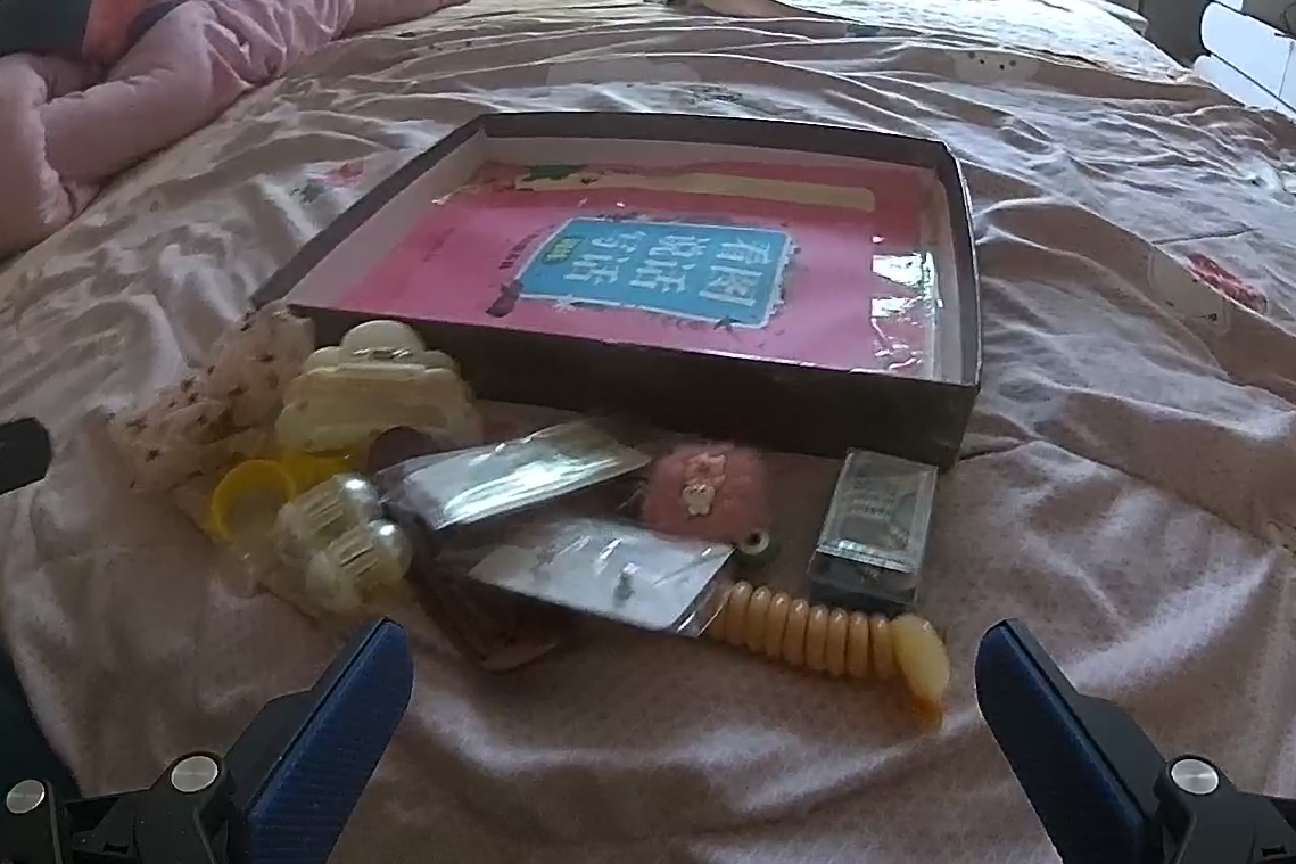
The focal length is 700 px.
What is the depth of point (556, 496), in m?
0.20
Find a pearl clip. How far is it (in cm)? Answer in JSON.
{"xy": [346, 550], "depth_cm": 18.1}
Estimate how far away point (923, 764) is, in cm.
15.2
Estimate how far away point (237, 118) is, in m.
0.65
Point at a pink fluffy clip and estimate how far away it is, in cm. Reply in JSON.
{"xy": [700, 488], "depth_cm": 19.9}
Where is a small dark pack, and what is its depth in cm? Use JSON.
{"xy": [871, 535], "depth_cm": 18.9}
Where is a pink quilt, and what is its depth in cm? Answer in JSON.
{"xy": [1154, 484], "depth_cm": 21.8}
